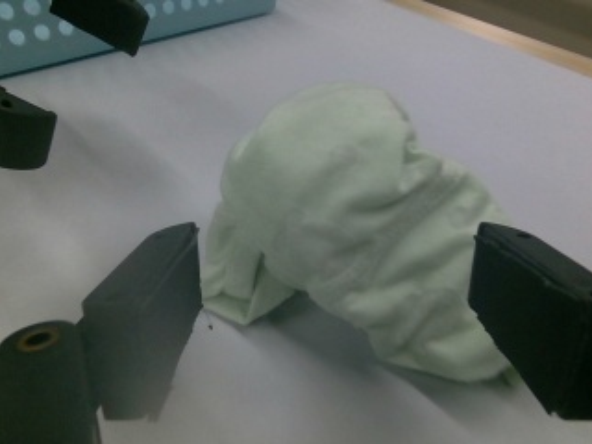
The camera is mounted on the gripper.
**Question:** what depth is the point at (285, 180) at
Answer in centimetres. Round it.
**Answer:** around 12cm

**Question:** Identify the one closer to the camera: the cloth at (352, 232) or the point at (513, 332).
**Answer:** the point at (513, 332)

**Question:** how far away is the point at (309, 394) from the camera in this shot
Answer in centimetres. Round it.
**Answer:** around 13cm

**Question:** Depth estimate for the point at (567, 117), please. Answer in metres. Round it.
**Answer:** around 0.26m

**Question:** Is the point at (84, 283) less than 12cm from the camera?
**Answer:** no

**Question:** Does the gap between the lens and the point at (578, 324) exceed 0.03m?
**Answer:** yes

